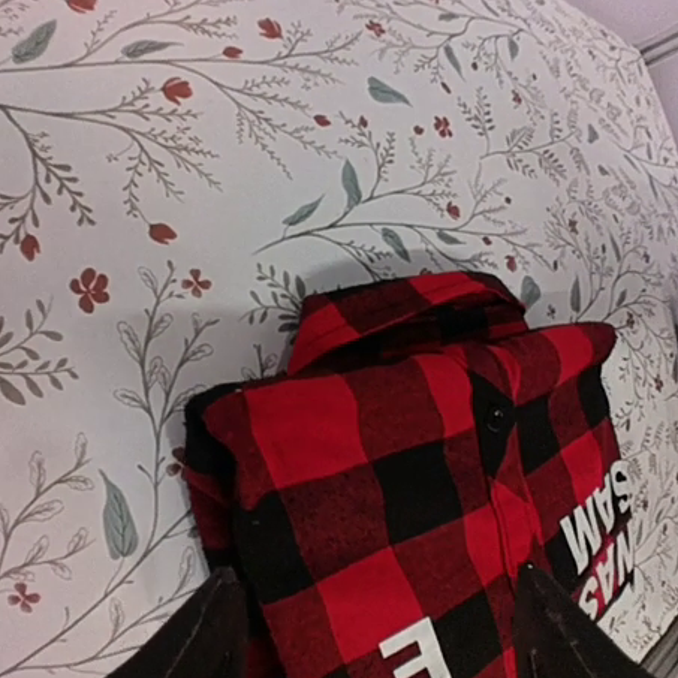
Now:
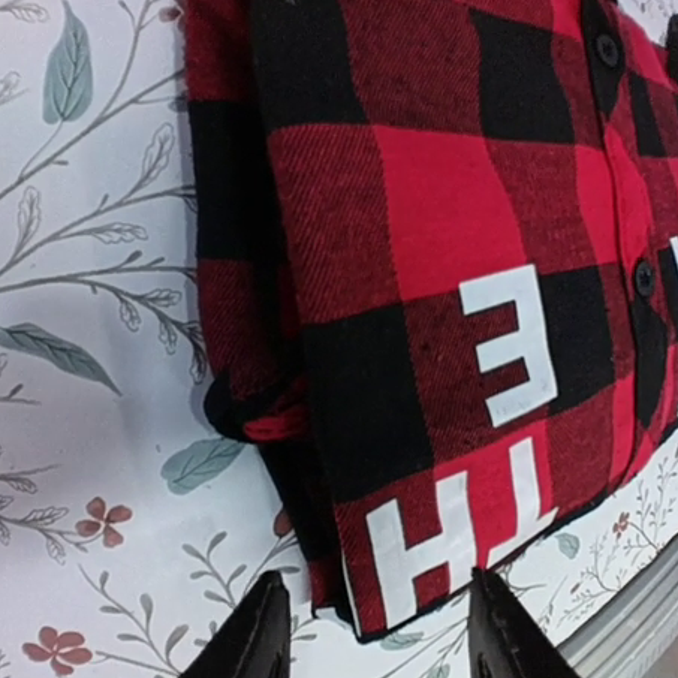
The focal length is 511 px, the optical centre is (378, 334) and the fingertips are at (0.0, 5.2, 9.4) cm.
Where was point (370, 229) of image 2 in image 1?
[322, 636]
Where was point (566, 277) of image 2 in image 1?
[455, 610]
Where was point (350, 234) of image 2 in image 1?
[312, 643]
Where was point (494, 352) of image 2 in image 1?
[405, 670]
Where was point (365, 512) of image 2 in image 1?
out of view
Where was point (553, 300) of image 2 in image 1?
[444, 629]
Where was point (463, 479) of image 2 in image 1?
out of view
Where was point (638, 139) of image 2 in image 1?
[525, 468]
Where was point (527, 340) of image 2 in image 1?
[427, 658]
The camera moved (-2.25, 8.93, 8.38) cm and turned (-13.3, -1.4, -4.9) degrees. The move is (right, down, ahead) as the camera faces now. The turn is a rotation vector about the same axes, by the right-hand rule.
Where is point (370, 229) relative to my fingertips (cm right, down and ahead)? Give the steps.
Same point in image 1: (322, 636)
Lens distortion: too large to triangulate
Depth ~ 10.2 cm
Right of the camera = (x - centre x) * depth / focal length = (370 - 378) * 10.2 / 511 = -0.2 cm
Down from the camera = (y - centre y) * depth / focal length = (229 - 334) * 10.2 / 511 = -2.1 cm
From the fingertips = (right, down, depth) - fingertips = (-0.2, -2.1, 10.2) - (0.0, 5.2, 9.4) = (-0.2, -7.3, 0.8) cm
Would the fingertips close on that exact spot? no
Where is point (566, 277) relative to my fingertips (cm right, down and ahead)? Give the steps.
Same point in image 1: (455, 610)
Lens distortion: too large to triangulate
Depth ~ 13.6 cm
Right of the camera ~ 5.3 cm
Down from the camera ~ -1.6 cm
From the fingertips = (right, down, depth) - fingertips = (5.3, -1.6, 13.6) - (0.0, 5.2, 9.4) = (5.3, -6.8, 4.2) cm
Would the fingertips close on that exact spot? no
